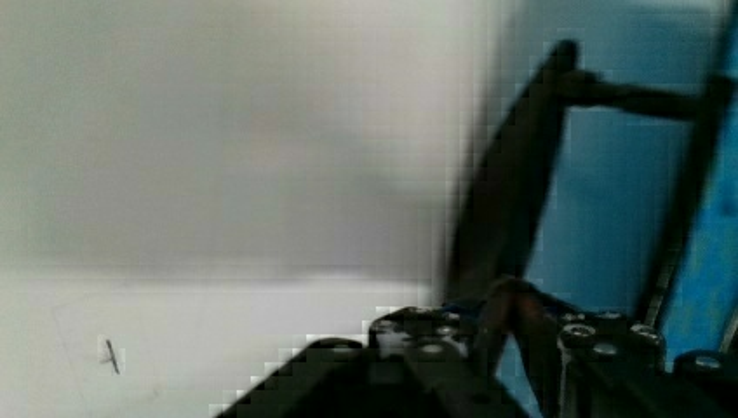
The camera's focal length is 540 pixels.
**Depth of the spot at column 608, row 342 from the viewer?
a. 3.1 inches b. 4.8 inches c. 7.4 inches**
b. 4.8 inches

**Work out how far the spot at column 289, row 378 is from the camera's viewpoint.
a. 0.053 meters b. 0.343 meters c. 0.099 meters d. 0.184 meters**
c. 0.099 meters

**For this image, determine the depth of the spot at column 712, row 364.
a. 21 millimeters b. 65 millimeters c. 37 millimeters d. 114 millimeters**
d. 114 millimeters

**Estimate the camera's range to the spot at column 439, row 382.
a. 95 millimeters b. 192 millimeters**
a. 95 millimeters

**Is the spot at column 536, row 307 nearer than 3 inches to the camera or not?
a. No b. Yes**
a. No

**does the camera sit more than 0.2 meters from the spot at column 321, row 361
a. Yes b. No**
b. No

